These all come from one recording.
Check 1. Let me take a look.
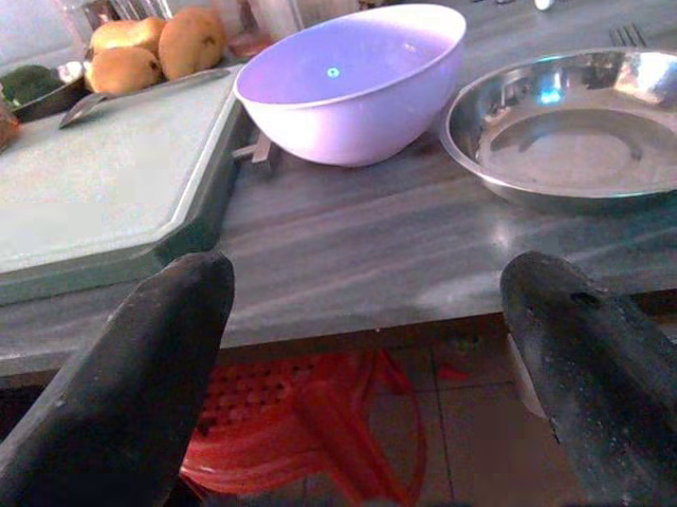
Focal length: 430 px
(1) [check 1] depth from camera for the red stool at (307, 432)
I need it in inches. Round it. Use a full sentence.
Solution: The camera depth at the red stool at (307, 432) is 18 inches.
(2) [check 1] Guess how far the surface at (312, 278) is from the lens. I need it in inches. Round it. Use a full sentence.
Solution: The surface at (312, 278) appears at a camera distance of 9 inches.
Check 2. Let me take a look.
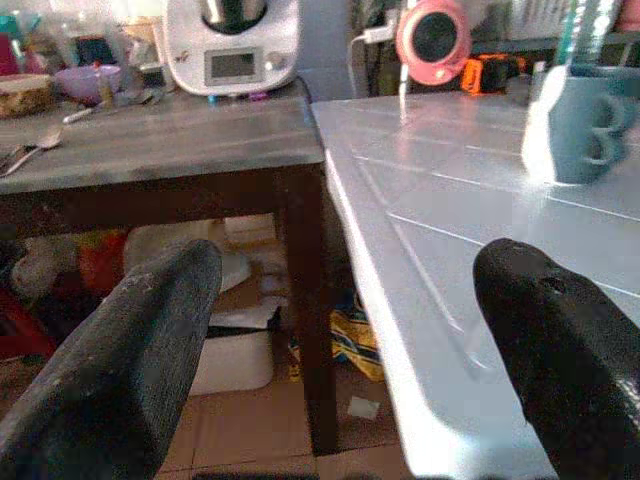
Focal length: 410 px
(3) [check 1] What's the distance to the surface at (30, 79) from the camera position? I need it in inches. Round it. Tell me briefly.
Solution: The surface at (30, 79) is at a depth of 20 inches.
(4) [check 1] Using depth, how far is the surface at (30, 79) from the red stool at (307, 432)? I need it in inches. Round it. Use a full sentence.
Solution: Between the surface at (30, 79) and the red stool at (307, 432), the distance is 21 inches.
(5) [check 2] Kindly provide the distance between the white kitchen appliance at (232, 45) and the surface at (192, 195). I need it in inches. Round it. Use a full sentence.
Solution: The distance from the white kitchen appliance at (232, 45) to the surface at (192, 195) is 17 inches.
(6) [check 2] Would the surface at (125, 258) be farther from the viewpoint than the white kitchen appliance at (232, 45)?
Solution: yep
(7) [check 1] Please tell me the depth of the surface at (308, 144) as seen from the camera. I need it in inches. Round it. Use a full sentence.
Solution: From where the picture was taken, the surface at (308, 144) is about 9 inches away.
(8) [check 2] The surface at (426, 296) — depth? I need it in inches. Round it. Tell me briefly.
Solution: The depth of the surface at (426, 296) is 9 inches.
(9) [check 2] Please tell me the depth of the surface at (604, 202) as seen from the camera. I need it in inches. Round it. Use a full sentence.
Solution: As far as I can tell, the surface at (604, 202) is 12 inches from the camera.
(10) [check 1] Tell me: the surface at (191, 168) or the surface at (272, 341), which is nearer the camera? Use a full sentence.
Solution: Measured from the camera, the closer of the surface at (191, 168) and the surface at (272, 341) is the surface at (272, 341).
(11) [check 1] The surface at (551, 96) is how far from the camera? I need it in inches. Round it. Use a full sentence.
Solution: From the lens, the surface at (551, 96) is about 10 inches away.
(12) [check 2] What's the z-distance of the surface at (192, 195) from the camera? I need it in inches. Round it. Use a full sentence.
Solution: The camera sees the surface at (192, 195) at a depth of 20 inches.
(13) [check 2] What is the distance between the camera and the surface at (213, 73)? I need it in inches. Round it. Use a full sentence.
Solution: The distance from the camera to the surface at (213, 73) is 31 inches.
